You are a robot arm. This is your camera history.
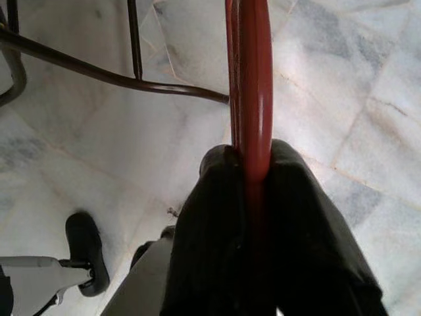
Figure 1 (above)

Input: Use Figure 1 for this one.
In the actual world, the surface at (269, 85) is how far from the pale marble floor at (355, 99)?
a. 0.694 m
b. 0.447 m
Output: a
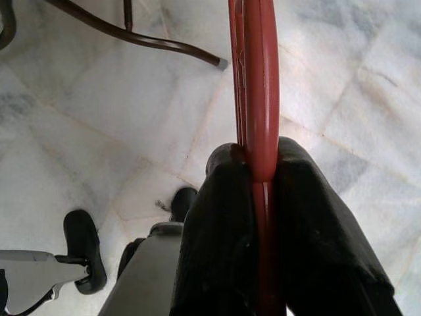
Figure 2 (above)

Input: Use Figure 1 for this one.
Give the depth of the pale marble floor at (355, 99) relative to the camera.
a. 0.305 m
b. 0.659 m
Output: b
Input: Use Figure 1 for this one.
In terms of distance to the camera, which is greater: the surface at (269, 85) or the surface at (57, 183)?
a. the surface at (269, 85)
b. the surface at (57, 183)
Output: b
